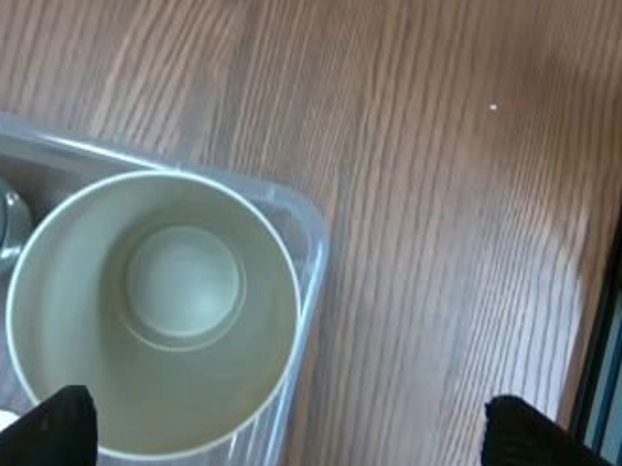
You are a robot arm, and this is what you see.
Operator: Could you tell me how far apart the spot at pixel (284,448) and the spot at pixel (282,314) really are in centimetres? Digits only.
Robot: 21.5
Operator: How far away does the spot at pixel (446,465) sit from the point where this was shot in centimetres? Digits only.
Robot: 42.1
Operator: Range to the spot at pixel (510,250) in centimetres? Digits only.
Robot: 43.1
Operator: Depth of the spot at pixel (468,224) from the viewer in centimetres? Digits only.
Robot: 42.7
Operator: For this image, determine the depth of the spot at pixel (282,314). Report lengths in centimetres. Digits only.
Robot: 22.0
